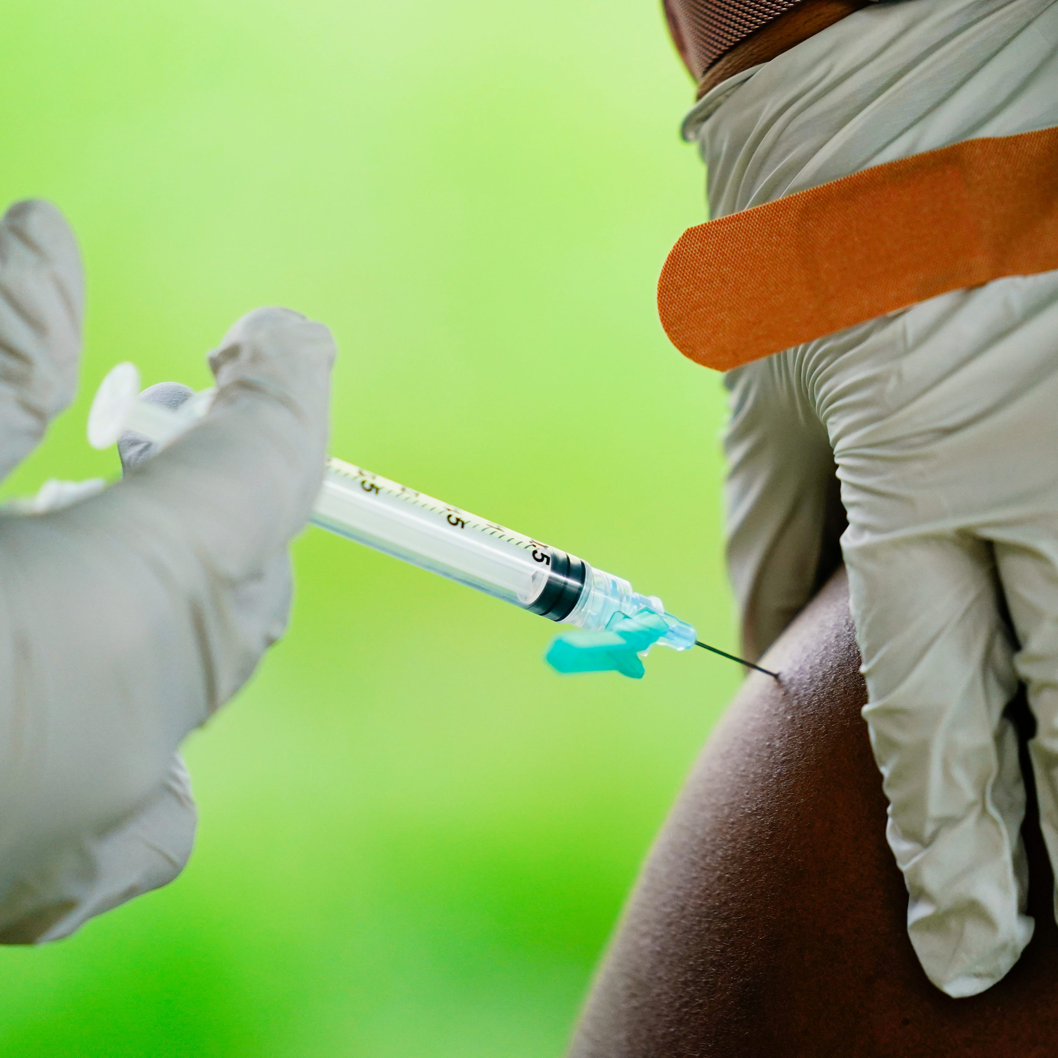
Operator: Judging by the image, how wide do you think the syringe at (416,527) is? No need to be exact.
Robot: 1 centimetre
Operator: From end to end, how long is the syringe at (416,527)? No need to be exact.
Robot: 12 centimetres
